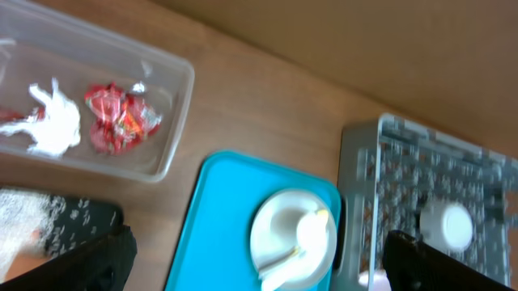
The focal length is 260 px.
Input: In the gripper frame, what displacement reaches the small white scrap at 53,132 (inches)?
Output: left by 11.4 in, then down by 2.8 in, then forward by 10.4 in
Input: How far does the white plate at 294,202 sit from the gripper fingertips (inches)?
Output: 17.2 in
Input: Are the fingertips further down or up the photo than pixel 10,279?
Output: up
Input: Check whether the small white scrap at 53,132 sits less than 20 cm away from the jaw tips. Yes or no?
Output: no
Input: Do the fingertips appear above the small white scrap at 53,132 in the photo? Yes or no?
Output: no
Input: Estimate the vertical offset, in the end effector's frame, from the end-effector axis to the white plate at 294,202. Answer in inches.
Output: down by 10.1 in
